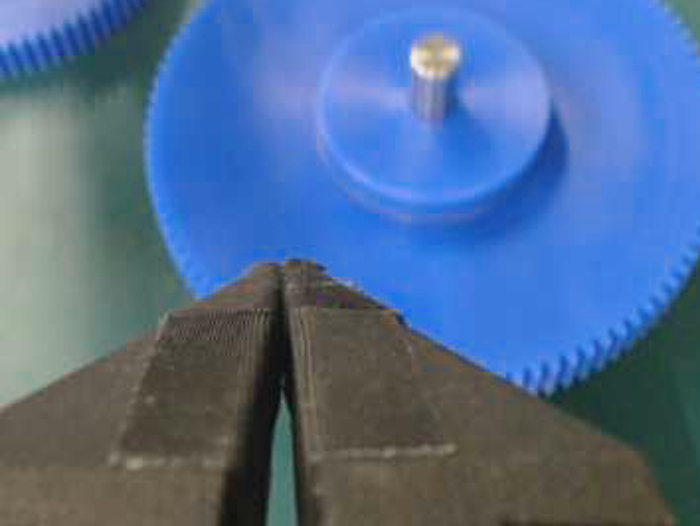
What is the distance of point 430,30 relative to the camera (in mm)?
340

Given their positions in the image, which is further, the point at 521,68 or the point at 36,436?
the point at 521,68

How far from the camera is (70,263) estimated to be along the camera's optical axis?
15.09 inches

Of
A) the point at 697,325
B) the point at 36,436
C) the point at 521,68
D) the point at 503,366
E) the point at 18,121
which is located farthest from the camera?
the point at 18,121

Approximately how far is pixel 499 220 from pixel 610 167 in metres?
0.033

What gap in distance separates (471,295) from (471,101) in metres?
0.051

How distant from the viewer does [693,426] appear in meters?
0.354

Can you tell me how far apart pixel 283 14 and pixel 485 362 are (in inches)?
4.63

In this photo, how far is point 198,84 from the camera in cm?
34.6

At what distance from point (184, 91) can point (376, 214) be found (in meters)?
0.065

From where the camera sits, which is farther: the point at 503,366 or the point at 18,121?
the point at 18,121

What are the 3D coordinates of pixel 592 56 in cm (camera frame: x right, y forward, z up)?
(6.5, 34.7, 5.5)

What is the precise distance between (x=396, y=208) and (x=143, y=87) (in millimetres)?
130

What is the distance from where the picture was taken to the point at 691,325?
1.209 feet

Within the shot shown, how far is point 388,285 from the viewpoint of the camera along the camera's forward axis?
1.037 feet

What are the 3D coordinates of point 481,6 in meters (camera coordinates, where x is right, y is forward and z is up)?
(0.036, 0.357, 0.071)

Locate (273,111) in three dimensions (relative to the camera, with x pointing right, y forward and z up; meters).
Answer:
(-0.020, 0.341, 0.040)

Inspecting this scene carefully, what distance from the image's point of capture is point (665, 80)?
342 millimetres

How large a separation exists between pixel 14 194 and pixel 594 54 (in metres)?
0.180

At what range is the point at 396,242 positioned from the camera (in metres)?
0.322

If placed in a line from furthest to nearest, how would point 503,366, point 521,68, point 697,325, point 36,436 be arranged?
point 697,325 > point 521,68 > point 503,366 > point 36,436

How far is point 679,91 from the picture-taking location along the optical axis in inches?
13.37

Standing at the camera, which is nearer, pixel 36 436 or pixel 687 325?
pixel 36 436
